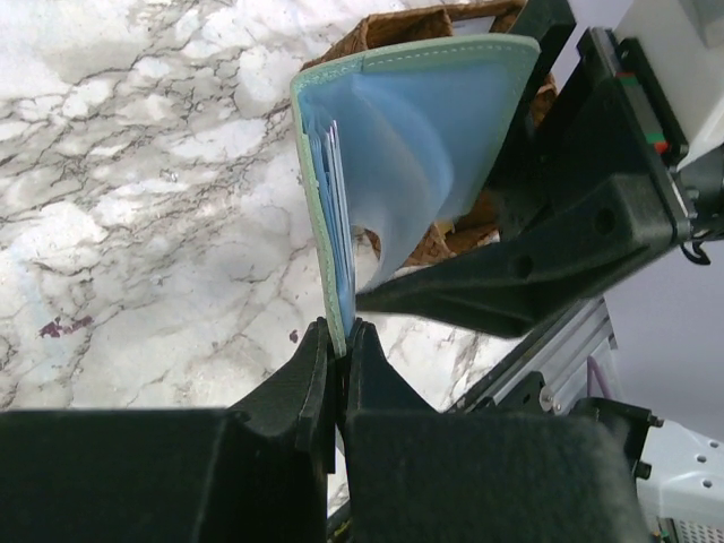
| sensor-to-holder located at (417, 158) distance (meters) | 0.157 |
| the spot at pixel (440, 178) vs the spot at pixel (209, 283) nearer | spot at pixel (440, 178) |
| camera-to-spot at pixel (174, 358) distance (meters) | 0.280 |
| depth reading for the spot at pixel (384, 110) (meters) | 0.143 |
